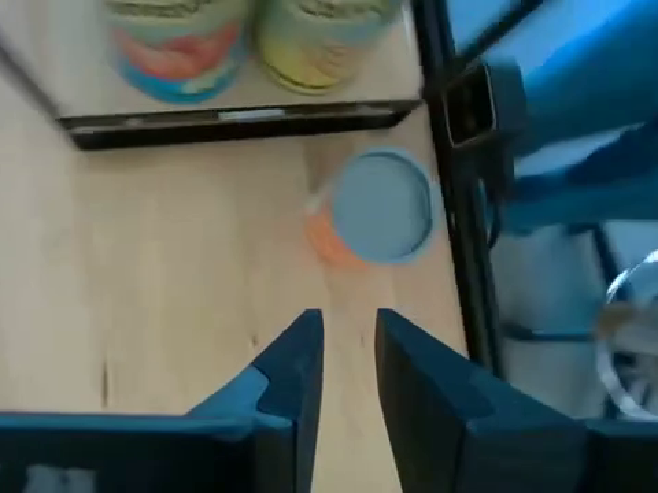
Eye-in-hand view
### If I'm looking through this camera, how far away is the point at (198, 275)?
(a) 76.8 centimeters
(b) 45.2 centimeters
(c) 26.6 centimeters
c

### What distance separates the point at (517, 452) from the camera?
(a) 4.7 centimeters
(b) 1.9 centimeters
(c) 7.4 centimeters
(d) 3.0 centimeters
a

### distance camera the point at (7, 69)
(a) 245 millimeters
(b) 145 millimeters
a

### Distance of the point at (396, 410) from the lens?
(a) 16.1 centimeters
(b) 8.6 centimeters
b

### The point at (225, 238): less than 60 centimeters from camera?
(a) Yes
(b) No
a

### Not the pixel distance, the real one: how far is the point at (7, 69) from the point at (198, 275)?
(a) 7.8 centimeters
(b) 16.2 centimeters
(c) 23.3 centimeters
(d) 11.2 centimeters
b

